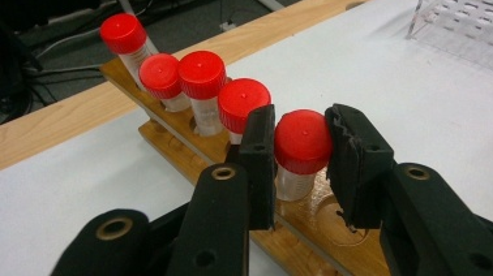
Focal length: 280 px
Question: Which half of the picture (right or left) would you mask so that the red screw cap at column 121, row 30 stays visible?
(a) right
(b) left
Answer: (a) right

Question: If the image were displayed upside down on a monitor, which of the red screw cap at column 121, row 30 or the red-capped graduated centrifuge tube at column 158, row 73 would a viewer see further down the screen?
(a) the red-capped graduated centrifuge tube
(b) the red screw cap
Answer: (b) the red screw cap

